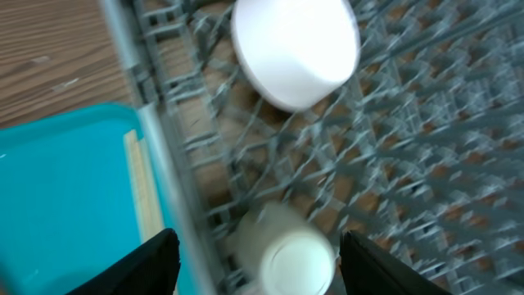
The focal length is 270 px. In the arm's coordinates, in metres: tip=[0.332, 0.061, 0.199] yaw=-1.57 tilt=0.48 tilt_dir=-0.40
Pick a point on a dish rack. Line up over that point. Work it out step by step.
Dish rack: at (394, 164)
Spot straight below the gripper: (224, 179)
Gap right in the picture ≈ 0.199 m
Gap up in the picture ≈ 0.016 m
Picture right, in the arm's axes = (cos(yaw), sin(yaw)) = (cos(-1.57), sin(-1.57)) = (0.001, -1.000)
Picture up, in the arm's axes = (-sin(yaw), cos(yaw)) = (1.000, 0.001)
Move = gap right × picture right + gap up × picture up = 0.199 × (0.001, -1.000) + 0.016 × (1.000, 0.001) = (0.016, -0.199) m
New position = tip + move = (0.332, 0.061) + (0.016, -0.199) = (0.348, -0.138) m
Length of the move = √(0.016² + (-0.199)²) = 0.200 m
Lined up before the move (within 0.02 m)? 0.200 ≥ 0.02, so no
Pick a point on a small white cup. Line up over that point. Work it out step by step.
Small white cup: at (297, 38)
Spot straight below the gripper: (224, 179)
Gap right in the picture ≈ 0.052 m
Gap up in the picture ≈ 0.123 m
Picture right, in the arm's axes = (cos(yaw), sin(yaw)) = (cos(-1.57), sin(-1.57)) = (0.001, -1.000)
Picture up, in the arm's axes = (-sin(yaw), cos(yaw)) = (1.000, 0.001)
Move = gap right × picture right + gap up × picture up = 0.052 × (0.001, -1.000) + 0.123 × (1.000, 0.001) = (0.123, -0.052) m
New position = tip + move = (0.332, 0.061) + (0.123, -0.052) = (0.455, 0.009) m
Length of the move = √(0.123² + (-0.052)²) = 0.134 m
Lined up before the move (within 0.02 m)? 0.134 ≥ 0.02, so no
